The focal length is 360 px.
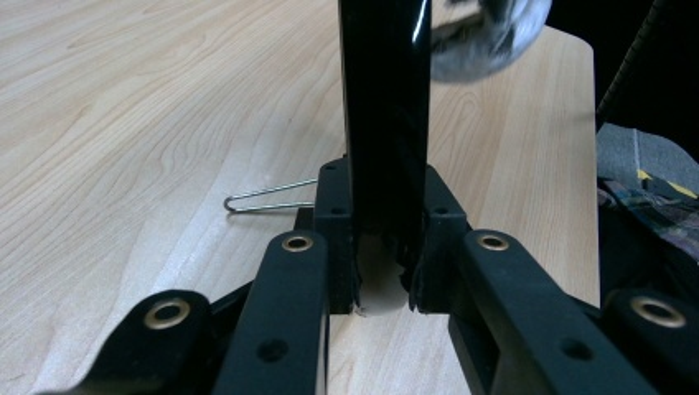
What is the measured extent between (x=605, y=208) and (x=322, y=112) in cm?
26.8

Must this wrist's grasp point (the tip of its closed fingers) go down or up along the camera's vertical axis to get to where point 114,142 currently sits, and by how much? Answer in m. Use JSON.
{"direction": "up", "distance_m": 0.031}

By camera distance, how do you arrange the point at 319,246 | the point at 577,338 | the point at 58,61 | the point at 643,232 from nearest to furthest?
the point at 577,338 < the point at 319,246 < the point at 58,61 < the point at 643,232

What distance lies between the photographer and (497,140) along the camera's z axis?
0.972 ft

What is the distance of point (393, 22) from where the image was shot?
0.07 meters

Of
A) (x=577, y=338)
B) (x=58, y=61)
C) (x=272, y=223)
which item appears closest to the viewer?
(x=577, y=338)

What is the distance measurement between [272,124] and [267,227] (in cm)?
8.9

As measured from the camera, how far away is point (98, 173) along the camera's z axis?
8.36 inches

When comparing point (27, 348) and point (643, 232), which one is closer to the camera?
point (27, 348)

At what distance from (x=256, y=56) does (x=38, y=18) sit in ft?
0.57

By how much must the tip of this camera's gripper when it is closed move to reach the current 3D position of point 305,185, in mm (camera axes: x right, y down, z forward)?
(-33, -4, 126)

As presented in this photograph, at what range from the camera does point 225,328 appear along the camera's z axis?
0.07m

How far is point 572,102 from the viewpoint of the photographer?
35.3 centimetres

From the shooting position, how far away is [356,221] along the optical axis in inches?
3.23

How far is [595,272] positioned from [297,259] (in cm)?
23.8

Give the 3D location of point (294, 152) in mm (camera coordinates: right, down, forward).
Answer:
(-38, -32, 250)

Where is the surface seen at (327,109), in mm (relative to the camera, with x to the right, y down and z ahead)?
(-17, -70, 283)

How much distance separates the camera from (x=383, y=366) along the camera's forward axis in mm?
175

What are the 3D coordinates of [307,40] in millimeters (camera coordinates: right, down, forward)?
(-40, -150, 339)

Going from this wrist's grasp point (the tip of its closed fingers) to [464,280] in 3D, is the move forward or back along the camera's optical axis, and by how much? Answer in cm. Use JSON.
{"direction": "back", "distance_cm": 2.9}

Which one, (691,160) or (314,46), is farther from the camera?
(691,160)

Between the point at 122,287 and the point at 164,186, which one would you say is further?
the point at 164,186

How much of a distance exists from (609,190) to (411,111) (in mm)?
348

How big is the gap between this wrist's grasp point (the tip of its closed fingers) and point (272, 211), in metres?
0.12

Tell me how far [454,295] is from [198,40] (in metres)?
0.32

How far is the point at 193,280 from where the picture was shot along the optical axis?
7.24 inches

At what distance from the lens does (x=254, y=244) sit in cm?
20.2
